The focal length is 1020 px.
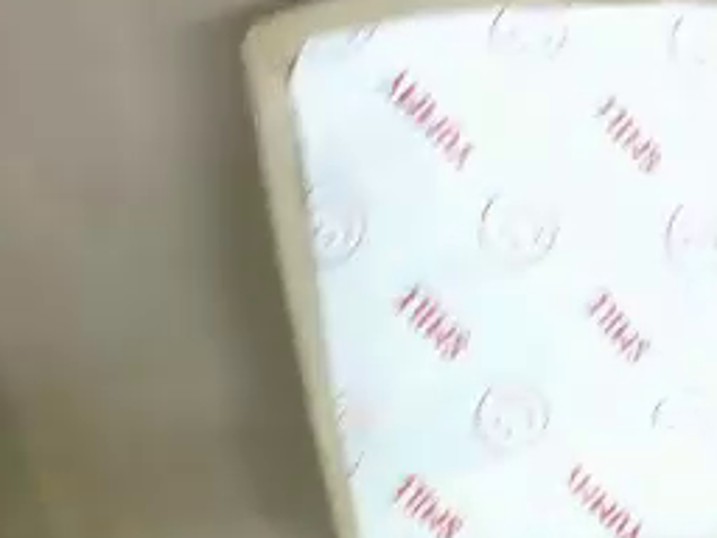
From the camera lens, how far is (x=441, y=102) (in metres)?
0.22

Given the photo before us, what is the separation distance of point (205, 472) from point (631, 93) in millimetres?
131

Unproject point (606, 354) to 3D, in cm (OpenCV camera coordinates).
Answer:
(5.9, 1.9, 23.6)

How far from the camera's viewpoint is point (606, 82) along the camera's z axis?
0.735 ft

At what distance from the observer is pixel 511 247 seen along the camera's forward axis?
0.748 feet

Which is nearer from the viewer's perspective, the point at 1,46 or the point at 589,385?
the point at 1,46

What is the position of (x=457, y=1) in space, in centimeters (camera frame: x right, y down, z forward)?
(2.2, -5.5, 20.6)

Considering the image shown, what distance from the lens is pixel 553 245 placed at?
0.23m

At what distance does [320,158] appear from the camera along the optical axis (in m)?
0.22

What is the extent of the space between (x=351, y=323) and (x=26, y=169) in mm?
79

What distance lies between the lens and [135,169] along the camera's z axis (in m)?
0.21

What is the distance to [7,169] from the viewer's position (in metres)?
0.21

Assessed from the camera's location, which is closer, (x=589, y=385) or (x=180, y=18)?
(x=180, y=18)

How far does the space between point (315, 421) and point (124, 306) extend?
4.9 centimetres

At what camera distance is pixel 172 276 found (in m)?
0.22

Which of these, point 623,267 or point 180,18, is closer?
point 180,18

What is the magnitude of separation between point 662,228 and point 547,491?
0.07 meters

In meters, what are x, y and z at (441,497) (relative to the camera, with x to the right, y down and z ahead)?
(0.021, 0.054, 0.237)

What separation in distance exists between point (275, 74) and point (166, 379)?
0.07 m

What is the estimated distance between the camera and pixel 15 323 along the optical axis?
8.53 inches

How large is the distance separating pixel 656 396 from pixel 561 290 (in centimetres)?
3.7
